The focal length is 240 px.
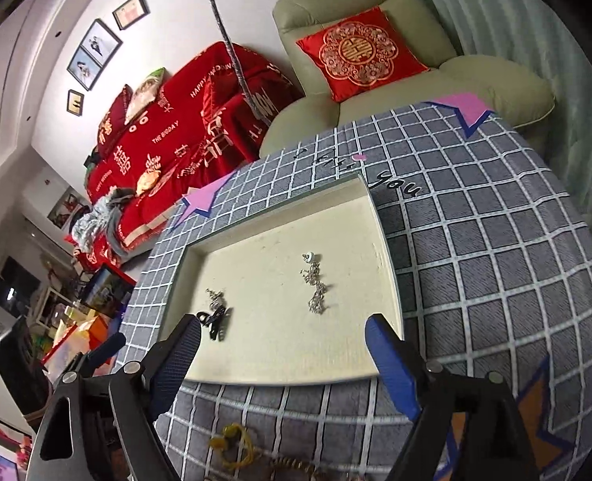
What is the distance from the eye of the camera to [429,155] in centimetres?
27.3

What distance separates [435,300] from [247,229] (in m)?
0.252

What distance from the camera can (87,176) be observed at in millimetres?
1966

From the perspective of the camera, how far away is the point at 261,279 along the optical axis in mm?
283

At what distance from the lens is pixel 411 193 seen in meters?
0.252

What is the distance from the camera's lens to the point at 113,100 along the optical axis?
1480mm

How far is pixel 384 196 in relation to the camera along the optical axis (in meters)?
0.269

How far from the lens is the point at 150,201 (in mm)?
1275

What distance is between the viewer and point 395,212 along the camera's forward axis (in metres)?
0.249

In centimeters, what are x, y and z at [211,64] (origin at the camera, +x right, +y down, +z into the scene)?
(-49.3, -109.4, 114.3)

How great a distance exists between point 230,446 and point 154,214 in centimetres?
140.1

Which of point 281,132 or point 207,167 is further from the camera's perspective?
point 207,167

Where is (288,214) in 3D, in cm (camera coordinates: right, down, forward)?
(-0.9, -3.3, 31.2)

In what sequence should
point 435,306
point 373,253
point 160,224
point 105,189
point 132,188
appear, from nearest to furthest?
1. point 435,306
2. point 373,253
3. point 160,224
4. point 132,188
5. point 105,189

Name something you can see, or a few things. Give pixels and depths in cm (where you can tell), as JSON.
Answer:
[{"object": "black hair clip", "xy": [215, 322], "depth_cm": 26.4}, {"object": "brown bead string", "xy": [300, 474]}, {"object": "silver heart pendant", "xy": [214, 296], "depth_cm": 29.4}, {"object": "silver chain earring", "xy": [315, 281]}, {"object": "cream tray", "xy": [383, 260]}, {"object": "yellow cord bracelet", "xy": [233, 448]}]

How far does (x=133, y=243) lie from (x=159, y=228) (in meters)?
0.355

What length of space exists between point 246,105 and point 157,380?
1.022 meters

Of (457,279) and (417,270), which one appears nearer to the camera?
(457,279)
